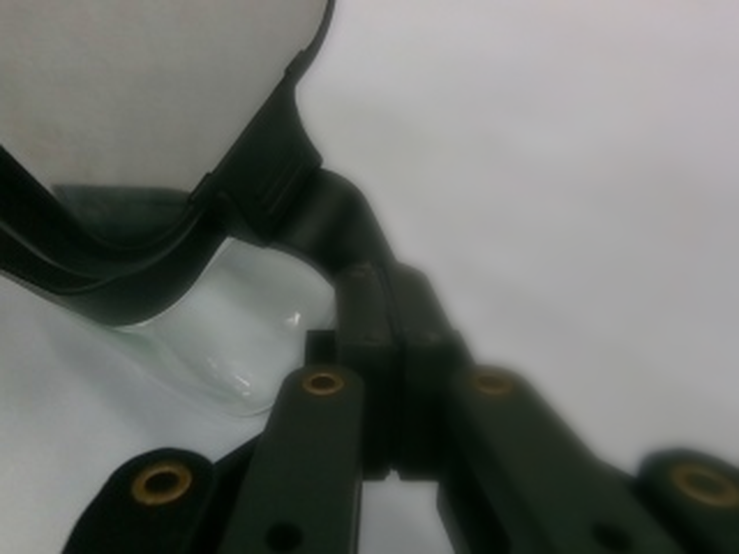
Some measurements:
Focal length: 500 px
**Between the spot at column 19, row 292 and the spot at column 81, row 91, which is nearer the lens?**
The spot at column 81, row 91.

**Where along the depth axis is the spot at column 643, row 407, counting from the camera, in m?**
0.132 m.

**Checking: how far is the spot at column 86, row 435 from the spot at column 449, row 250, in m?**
0.139 m.

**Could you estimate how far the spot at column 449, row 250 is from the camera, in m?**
0.171 m.

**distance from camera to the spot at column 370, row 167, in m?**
0.202 m.

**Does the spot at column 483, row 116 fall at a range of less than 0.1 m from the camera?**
No.

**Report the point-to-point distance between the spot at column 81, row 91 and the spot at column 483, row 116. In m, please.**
0.166 m.

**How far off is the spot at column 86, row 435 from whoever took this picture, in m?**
0.165 m.

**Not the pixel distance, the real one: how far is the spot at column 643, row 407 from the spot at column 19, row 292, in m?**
0.241 m.

